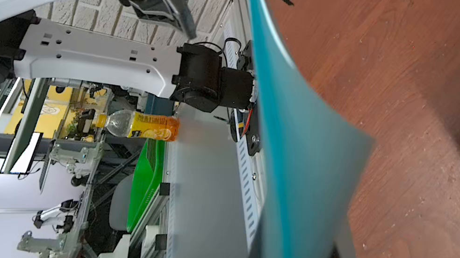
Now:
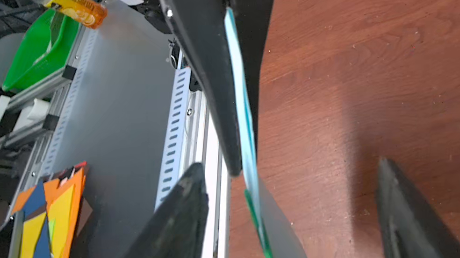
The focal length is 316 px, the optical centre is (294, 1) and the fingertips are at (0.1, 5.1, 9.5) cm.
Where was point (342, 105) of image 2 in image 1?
[370, 101]
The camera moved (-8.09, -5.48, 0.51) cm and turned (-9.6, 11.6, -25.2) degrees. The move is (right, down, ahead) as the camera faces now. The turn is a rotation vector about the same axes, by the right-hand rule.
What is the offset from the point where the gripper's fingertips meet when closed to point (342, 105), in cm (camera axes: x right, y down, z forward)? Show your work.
Match in image 1: (370, 101)
Lens distortion: small
Corrected for the turn = (370, 101) rotated by (9.6, -11.6, 25.2) degrees = (269, 53)
Disparity in x = 269 - 342 = -73 px
Pixels from centre = 269 - 294 = -25 px
Depth = (focal length * move right - pixels from centre * move ahead) / disparity = (316 * (-8.09) - (-25) * 0.51) / (-73) = (-2556.44 - (-12.75)) / (-73) = -2543.69 / (-73) = 34.8 cm
Right of the camera ≈ 5.4 cm
Down from the camera ≈ 10.8 cm
Offset = (right, down, depth) - fingertips = (5.4, 10.8, 34.8) - (0.1, 5.1, 9.5) = (5.3, 5.7, 25.3) cm
Is that point where the fingertips would close? no
